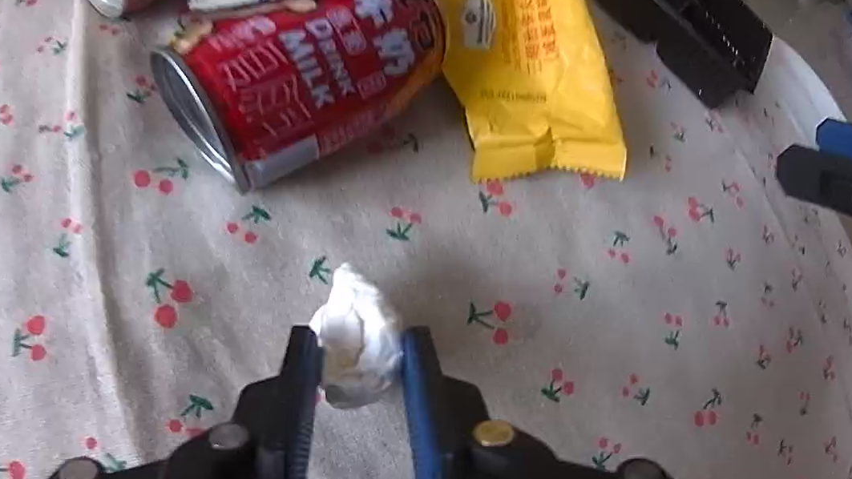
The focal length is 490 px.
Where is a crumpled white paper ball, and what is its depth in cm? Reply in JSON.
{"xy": [353, 345], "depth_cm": 12.1}
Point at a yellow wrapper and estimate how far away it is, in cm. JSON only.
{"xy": [528, 53], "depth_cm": 16.9}
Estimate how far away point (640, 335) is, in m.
0.155
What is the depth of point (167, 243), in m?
0.140
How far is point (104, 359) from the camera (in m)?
0.120
